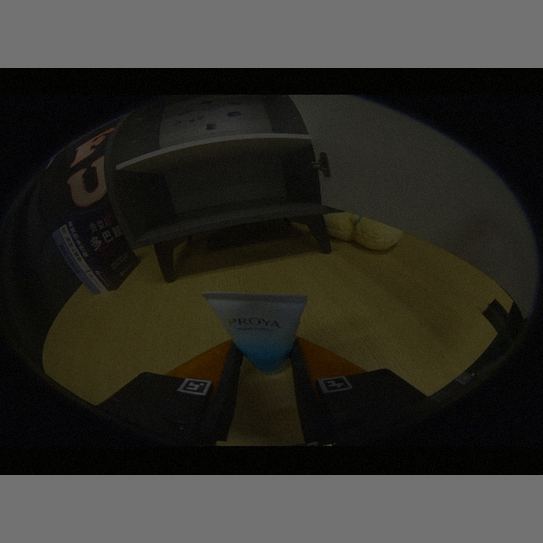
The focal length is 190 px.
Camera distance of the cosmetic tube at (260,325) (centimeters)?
9.9 cm
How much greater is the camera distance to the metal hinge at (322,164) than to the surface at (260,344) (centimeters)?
18.0 cm
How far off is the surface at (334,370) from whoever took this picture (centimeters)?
9.2 cm
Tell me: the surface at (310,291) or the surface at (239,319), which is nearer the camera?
The surface at (239,319)
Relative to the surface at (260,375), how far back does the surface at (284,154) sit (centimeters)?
28.9 cm
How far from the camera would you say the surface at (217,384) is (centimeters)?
8.0 cm
